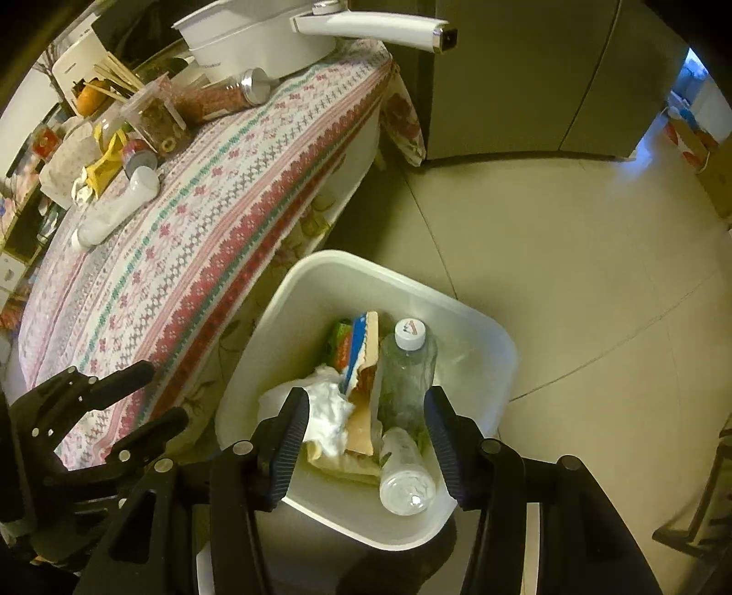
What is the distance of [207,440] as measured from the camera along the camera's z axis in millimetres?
252

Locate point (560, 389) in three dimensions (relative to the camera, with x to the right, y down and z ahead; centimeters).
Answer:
(38.0, 13.3, 45.0)

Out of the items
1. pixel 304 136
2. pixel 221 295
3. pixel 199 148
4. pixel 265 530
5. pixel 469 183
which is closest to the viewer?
pixel 221 295

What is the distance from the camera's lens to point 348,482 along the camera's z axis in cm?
26.9

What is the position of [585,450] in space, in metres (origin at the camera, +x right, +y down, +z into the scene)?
(0.458, 0.270, 0.414)

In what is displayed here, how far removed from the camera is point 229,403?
0.750 feet

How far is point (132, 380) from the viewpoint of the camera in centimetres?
13.7

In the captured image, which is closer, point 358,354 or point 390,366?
point 358,354

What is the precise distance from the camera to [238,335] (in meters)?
0.239

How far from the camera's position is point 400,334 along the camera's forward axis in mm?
282

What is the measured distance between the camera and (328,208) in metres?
0.309

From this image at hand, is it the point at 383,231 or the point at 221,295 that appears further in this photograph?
the point at 383,231

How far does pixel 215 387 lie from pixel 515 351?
26.8cm

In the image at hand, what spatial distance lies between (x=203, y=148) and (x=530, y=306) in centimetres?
60.8

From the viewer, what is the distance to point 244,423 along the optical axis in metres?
0.246

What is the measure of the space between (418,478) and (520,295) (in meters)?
0.424

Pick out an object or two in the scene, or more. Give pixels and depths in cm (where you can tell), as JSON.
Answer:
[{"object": "patterned cloth", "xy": [192, 197], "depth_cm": 23.6}, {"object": "clear bottle", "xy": [407, 371]}, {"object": "white trash bin", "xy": [485, 339], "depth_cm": 23.2}, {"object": "orange-blue carton", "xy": [362, 353], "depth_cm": 26.5}, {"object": "white tube", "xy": [117, 211]}, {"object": "small white bottle", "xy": [405, 476], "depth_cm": 22.4}]

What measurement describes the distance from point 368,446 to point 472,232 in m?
0.468
